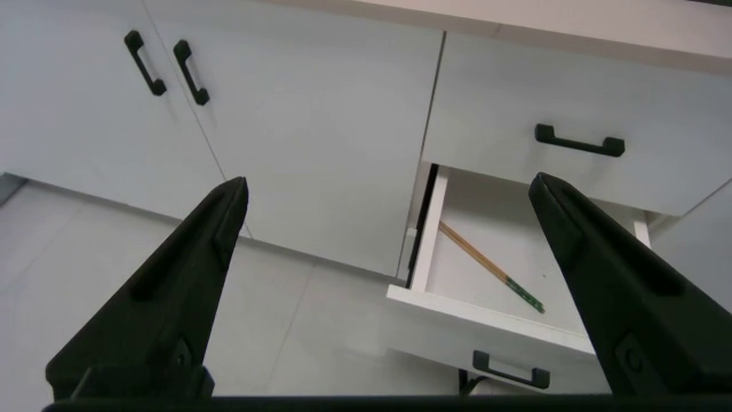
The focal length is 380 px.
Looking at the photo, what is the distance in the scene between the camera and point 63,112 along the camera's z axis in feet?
2.382

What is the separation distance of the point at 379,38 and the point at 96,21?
1.338 feet

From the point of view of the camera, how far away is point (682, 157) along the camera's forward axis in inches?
17.15

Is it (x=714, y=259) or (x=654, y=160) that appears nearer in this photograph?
(x=654, y=160)

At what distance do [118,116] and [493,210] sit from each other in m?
0.727

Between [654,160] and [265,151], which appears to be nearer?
[654,160]

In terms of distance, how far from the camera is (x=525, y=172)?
0.517 meters

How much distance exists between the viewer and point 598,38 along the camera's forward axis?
13.38 inches

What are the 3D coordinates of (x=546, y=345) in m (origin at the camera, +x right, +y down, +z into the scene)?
(0.206, 0.154, 0.420)

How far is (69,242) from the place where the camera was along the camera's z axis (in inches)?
42.13

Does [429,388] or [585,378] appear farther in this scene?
[429,388]

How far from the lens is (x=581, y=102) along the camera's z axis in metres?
0.411

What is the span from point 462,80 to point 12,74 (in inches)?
31.40

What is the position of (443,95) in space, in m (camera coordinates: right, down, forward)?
(0.096, -0.140, 0.454)

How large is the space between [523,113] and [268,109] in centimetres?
35.6

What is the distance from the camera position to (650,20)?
35.9 centimetres

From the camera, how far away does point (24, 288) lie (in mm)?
986
